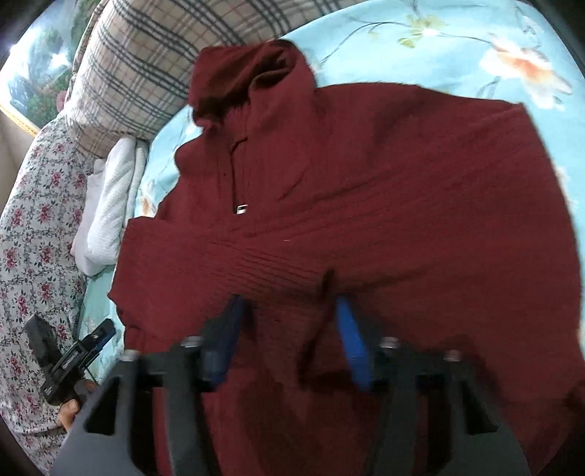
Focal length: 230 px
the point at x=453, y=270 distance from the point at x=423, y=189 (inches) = 2.0
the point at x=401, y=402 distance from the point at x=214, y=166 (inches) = 9.9
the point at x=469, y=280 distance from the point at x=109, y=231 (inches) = 22.5
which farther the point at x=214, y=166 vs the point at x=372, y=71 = point at x=214, y=166
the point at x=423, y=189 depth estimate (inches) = 4.4
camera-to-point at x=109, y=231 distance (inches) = 15.0
